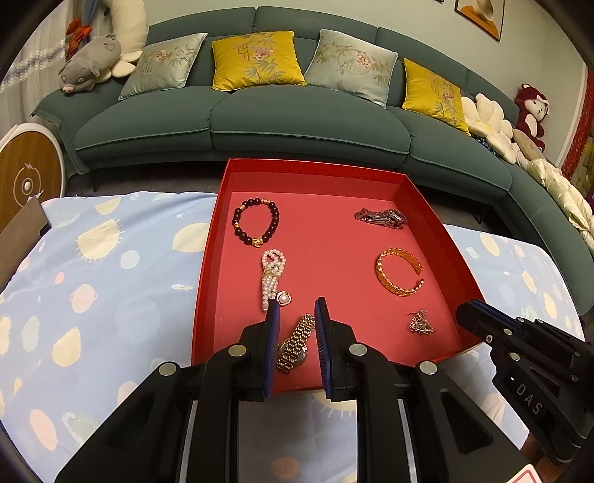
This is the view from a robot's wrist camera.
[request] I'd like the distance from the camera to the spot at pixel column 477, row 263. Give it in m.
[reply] Maybe 0.261 m.
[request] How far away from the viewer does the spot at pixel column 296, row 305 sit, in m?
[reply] Somewhere near 0.194 m.
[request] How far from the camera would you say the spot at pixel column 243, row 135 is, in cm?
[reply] 66.6 cm.
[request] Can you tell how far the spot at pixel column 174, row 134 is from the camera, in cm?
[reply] Its depth is about 63.1 cm.
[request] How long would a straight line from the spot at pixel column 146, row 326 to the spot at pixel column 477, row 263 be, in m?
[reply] I'd say 0.407 m.
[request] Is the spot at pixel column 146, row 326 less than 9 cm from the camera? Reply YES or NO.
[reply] NO
